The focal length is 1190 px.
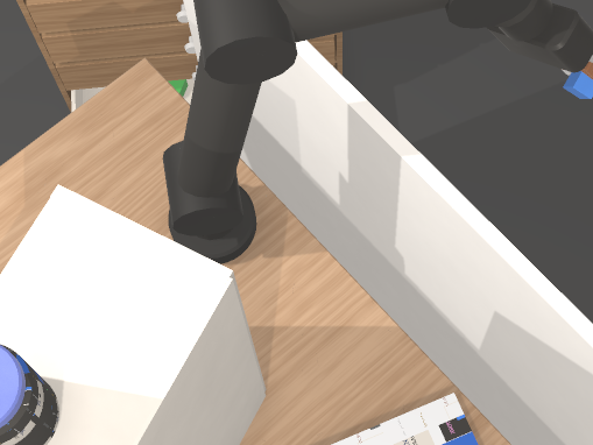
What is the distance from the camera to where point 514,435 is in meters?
1.841

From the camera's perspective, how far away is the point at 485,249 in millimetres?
1376

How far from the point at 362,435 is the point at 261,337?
0.191 meters

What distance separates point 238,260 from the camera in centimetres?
161.6

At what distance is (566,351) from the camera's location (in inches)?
54.39

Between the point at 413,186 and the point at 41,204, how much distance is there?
1.772 feet

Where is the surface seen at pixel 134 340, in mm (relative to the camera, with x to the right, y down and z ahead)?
(-146, 107, 1080)

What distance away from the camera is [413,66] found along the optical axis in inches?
103.39

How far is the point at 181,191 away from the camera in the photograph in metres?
1.467

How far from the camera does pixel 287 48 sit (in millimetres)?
1120

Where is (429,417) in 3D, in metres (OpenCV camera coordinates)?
(0.168, 0.247, 1.504)

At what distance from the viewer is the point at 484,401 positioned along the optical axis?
6.079 ft

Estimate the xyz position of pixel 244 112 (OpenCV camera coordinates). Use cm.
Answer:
(-5.6, -11.7, 126.7)

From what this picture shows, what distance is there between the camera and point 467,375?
5.999ft
